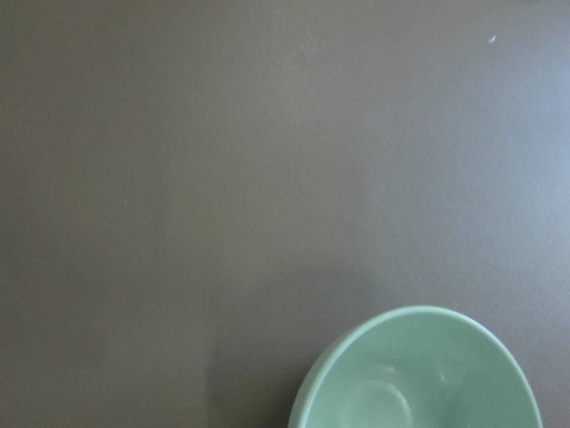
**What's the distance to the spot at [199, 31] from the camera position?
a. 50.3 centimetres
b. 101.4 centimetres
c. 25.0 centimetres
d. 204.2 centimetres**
c.

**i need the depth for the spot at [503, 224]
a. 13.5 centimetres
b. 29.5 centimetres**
b.

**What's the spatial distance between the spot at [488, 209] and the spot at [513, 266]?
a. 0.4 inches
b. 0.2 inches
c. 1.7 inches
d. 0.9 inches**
c.

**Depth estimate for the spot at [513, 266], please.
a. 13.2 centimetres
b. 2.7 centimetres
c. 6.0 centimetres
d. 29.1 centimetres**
d.

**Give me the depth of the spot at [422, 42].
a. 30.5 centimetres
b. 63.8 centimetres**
a.

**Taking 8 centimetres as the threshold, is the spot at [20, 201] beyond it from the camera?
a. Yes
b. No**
a.

